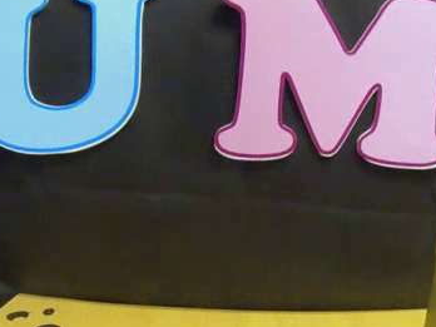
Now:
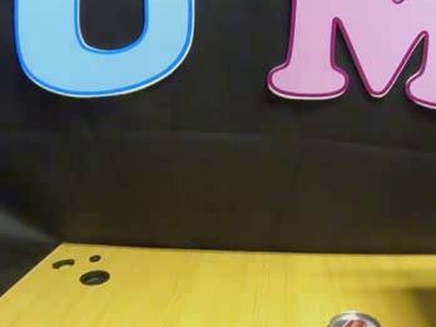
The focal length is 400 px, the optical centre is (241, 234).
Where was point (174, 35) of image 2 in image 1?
[121, 92]
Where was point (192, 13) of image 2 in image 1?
[139, 68]
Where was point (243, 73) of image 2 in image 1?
[191, 130]
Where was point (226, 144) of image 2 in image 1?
[173, 202]
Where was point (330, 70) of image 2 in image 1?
[278, 129]
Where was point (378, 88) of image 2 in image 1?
[328, 147]
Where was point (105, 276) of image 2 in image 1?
out of view
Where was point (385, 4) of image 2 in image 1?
[337, 56]
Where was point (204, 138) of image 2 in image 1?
[152, 196]
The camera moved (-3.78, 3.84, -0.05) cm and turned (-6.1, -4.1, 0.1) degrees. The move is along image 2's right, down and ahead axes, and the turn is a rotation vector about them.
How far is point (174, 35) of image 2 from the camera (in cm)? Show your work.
Same point in image 1: (121, 92)
Lens distortion: too large to triangulate
Depth ≈ 51.0 cm
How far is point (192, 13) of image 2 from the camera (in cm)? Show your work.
Same point in image 1: (139, 68)
Lens distortion: too large to triangulate
Depth ≈ 49.5 cm
